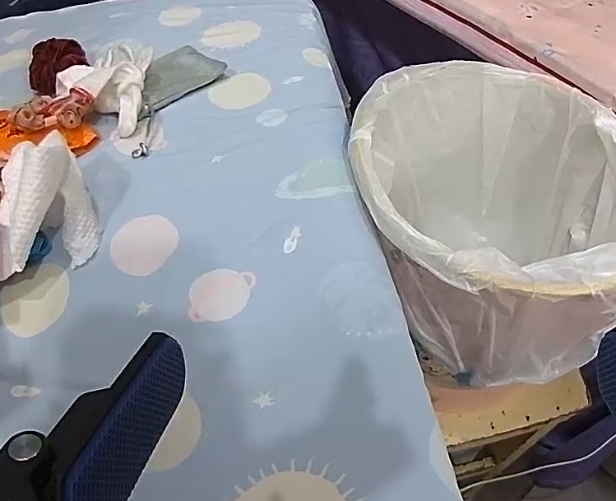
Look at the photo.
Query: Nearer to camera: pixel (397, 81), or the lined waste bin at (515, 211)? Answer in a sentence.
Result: Of the two, pixel (397, 81) and the lined waste bin at (515, 211), the one nearest the camera is pixel (397, 81).
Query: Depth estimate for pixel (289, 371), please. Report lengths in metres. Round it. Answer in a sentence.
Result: The estimated depth of pixel (289, 371) from the camera is 0.26 metres.
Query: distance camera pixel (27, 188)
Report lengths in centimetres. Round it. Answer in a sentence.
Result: Pixel (27, 188) appears at a camera distance of 26 centimetres.
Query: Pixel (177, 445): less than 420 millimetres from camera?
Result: yes
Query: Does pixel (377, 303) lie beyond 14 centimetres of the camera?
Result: yes
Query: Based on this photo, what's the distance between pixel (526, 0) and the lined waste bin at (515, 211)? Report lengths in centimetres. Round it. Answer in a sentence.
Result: Going straight from pixel (526, 0) to the lined waste bin at (515, 211) covers 24 centimetres.
